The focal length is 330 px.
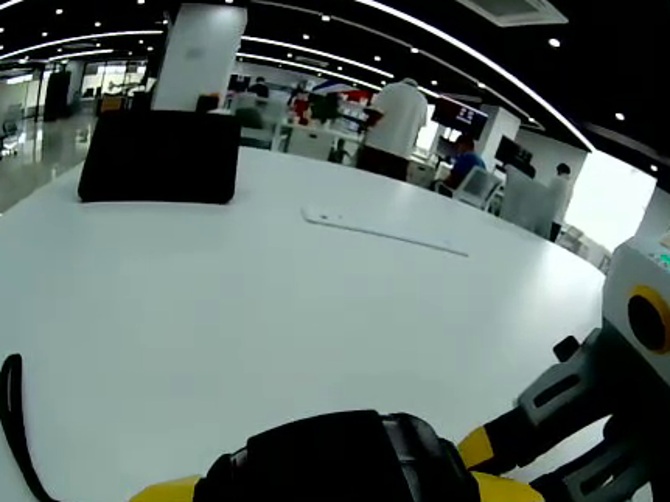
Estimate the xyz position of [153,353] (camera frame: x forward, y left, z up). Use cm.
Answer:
(17.6, 11.5, -5.8)

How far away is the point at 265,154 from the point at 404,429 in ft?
2.81

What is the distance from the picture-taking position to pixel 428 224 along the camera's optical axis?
0.65 metres

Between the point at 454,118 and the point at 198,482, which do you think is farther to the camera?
the point at 454,118

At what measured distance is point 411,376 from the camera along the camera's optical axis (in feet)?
0.73

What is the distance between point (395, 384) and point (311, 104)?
3.88 meters

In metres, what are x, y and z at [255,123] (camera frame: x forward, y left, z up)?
(2.834, 0.721, 1.195)

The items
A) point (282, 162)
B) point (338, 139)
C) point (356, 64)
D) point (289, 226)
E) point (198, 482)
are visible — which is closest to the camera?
point (198, 482)

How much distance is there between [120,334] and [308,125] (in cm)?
351.2

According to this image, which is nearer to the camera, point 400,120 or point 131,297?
point 131,297

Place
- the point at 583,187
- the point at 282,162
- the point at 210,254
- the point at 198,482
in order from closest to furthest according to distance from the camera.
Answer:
1. the point at 198,482
2. the point at 210,254
3. the point at 282,162
4. the point at 583,187

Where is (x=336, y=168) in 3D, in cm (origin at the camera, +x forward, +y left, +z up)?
(93.0, -0.3, 23.8)

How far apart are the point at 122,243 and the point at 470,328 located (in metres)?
0.36

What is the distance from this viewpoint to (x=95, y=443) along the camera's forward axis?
0.11 metres

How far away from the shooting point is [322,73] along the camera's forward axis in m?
6.22

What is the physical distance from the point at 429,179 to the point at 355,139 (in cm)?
96.7

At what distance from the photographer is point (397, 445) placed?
0.228 feet

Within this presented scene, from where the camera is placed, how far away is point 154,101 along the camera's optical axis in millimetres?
4208

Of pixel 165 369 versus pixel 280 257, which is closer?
pixel 165 369

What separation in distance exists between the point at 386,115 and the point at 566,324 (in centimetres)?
278.9

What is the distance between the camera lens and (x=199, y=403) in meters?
0.16

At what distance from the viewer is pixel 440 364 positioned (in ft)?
0.81

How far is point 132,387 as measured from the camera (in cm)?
14.9
